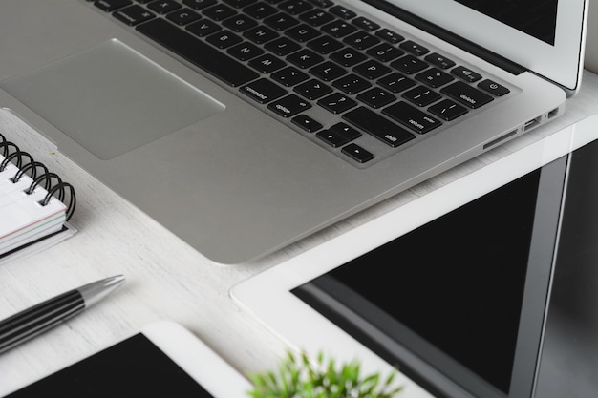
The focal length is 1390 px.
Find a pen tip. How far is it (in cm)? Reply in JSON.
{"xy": [100, 289], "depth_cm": 66.3}
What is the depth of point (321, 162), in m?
0.736
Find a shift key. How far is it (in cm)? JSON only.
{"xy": [378, 127], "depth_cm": 75.6}
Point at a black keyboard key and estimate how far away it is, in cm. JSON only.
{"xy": [198, 52], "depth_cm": 83.5}
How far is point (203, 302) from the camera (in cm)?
67.2
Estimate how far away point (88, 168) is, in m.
0.737
